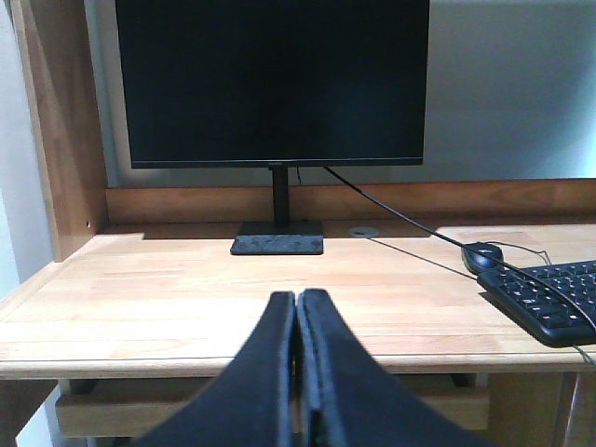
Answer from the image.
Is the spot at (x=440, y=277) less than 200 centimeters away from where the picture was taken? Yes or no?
Yes.
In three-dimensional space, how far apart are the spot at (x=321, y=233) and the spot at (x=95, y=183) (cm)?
48.2 centimeters.
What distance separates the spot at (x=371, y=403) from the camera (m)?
0.070 meters.
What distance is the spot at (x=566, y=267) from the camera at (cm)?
69.1 centimeters.
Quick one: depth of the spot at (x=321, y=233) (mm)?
943 millimeters.
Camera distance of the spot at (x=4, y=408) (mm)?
608 millimeters.
